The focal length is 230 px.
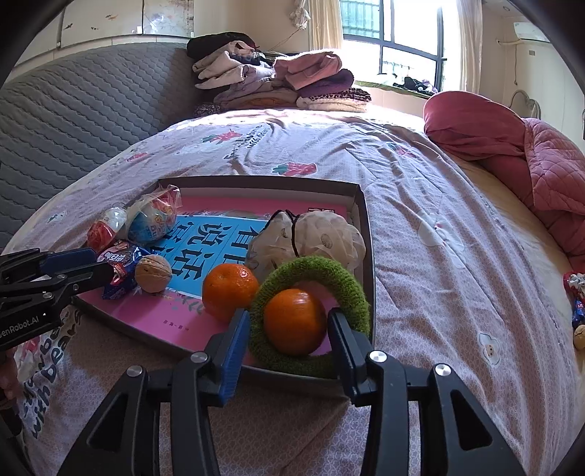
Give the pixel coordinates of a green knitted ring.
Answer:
(322, 275)

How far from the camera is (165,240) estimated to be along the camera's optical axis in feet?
0.746

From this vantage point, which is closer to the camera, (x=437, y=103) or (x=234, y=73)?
(x=437, y=103)

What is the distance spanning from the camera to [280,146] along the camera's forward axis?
443 mm

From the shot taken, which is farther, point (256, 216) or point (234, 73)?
point (234, 73)

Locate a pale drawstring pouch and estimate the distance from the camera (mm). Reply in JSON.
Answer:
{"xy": [322, 234], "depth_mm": 142}

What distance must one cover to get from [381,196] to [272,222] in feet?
0.653

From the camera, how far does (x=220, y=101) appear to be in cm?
102.6

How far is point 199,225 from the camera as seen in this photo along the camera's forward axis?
0.244m

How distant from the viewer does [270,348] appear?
117mm

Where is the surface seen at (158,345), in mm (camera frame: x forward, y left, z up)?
(114, 81, -55)

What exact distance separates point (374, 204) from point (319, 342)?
21.9 centimetres

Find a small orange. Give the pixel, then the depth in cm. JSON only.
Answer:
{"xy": [294, 322], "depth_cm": 10.9}

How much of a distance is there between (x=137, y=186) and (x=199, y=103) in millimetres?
1124

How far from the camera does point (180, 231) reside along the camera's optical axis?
0.237 metres

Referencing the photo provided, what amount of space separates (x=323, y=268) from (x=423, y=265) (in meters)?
0.129

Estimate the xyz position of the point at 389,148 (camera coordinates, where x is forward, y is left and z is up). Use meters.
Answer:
(0.426, -0.223, 0.242)

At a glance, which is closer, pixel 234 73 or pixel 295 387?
pixel 295 387

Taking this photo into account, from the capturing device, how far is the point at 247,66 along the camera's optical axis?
887 millimetres

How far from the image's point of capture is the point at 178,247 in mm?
216
